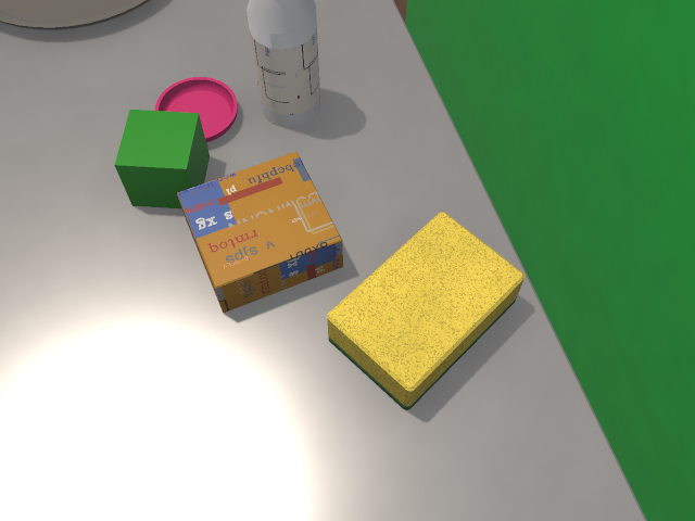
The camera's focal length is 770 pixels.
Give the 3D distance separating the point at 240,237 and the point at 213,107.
~0.149 meters.
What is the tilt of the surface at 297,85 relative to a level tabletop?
~90°.
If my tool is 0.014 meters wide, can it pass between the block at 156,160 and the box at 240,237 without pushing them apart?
No.
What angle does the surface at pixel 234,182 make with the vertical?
~90°.
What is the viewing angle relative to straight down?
~30°.
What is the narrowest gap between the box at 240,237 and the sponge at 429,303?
~0.030 meters.
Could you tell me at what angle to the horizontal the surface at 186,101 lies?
~0°.
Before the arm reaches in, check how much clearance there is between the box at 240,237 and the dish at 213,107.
~0.057 meters.
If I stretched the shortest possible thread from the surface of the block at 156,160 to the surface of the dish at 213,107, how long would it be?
~0.005 meters.
